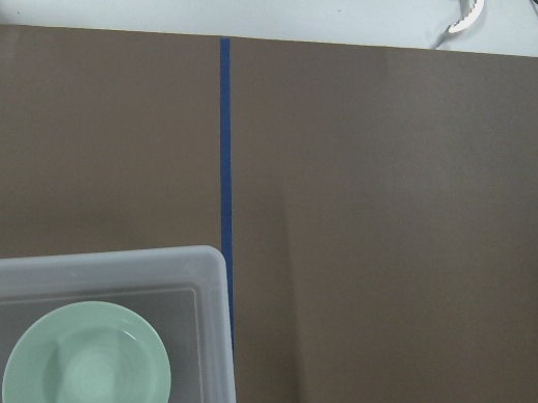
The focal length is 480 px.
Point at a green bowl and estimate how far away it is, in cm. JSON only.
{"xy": [87, 379], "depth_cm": 39.6}
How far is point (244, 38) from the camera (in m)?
0.491
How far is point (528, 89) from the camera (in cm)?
52.0
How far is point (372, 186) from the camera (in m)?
0.469
